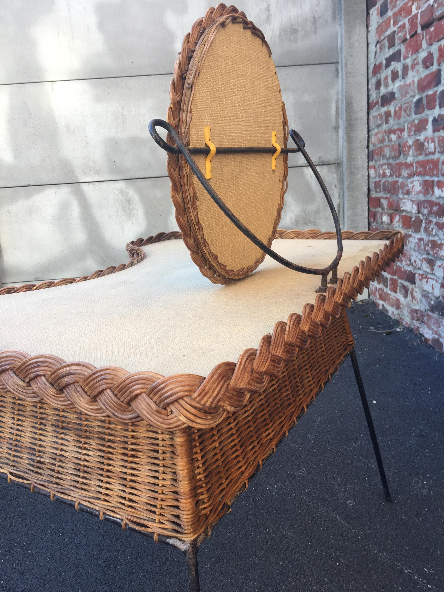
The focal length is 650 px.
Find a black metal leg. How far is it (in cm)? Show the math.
Position in the image: (370, 424)
Endpoints: (353, 347), (389, 500)
Apparent span = sqrt((389 - 353)**2 + (500 - 347)**2) = 157 px
Physical span ~ 44.2 cm
Distance = focal length * physical span / apparent span = 650 * 44.2 / 157 = 183.0 cm
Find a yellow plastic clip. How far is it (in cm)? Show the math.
Position in the image: (211, 152)
Endpoints: (208, 125), (209, 178)
Apparent span = sqrt((209 - 208)**2 + (178 - 125)**2) = 53 px
Physical span ~ 10.1 cm
Distance = focal length * physical span / apparent span = 650 * 10.1 / 53 = 123.9 cm
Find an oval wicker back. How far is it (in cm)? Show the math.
Position in the image: (232, 120)
Endpoints: (228, 281), (230, 6)
Apparent span = sqrt((230 - 228)**2 + (281 - 6)**2) = 275 px
Physical span ~ 56.5 cm
Distance = focal length * physical span / apparent span = 650 * 56.5 / 275 = 133.5 cm
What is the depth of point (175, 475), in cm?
94.6
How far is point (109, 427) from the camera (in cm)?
98.5
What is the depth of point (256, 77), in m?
1.415
